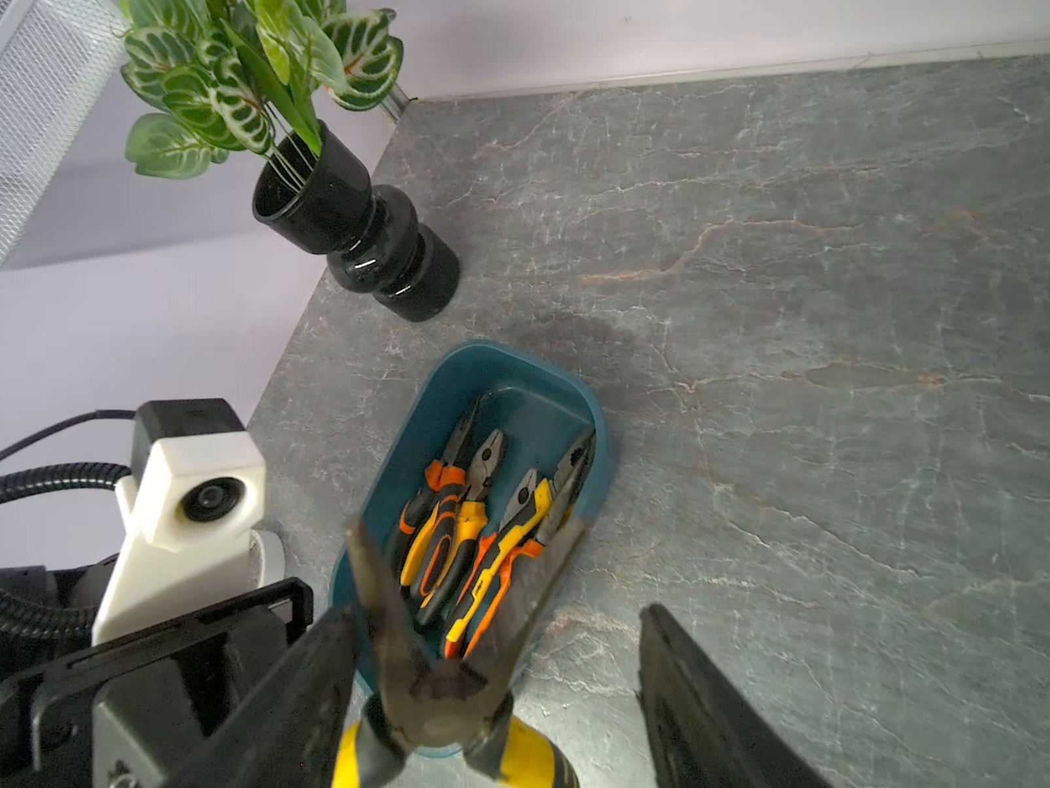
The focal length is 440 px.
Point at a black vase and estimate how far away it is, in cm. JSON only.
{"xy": [345, 220], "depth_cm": 36.4}
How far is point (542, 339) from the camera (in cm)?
39.5
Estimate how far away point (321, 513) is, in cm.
47.7
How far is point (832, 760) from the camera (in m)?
0.224
